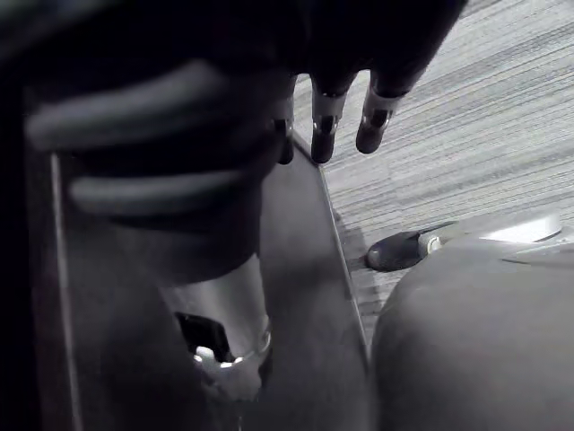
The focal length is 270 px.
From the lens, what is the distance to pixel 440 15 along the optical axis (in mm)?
61

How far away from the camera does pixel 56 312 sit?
0.251 feet

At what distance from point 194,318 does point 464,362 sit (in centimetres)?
7.2

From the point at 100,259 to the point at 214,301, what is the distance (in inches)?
2.00

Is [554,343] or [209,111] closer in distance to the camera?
[209,111]

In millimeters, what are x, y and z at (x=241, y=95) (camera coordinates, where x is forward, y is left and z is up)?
(46, 7, 22)

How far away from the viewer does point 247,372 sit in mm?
86

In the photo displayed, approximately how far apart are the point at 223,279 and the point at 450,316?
0.077 m

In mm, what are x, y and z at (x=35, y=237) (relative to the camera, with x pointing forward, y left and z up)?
(76, 69, -3)

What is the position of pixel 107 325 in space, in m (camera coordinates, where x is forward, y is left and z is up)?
(0.087, 0.055, -0.031)

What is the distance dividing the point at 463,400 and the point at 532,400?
19 mm

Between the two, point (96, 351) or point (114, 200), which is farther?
point (96, 351)

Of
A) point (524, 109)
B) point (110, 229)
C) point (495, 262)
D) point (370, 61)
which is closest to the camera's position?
point (370, 61)

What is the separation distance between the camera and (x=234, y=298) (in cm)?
6.8

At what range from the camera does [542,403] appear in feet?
0.242

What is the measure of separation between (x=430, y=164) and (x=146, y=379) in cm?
61.2

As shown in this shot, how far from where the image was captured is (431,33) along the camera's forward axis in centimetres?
6.5

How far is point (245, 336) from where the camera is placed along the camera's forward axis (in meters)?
0.077

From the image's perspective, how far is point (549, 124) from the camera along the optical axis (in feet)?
1.575

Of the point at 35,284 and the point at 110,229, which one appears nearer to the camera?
the point at 35,284

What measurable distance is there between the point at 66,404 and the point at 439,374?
0.328 feet

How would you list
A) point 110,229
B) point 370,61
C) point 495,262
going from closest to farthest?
point 370,61, point 110,229, point 495,262

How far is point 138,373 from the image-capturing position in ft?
0.297
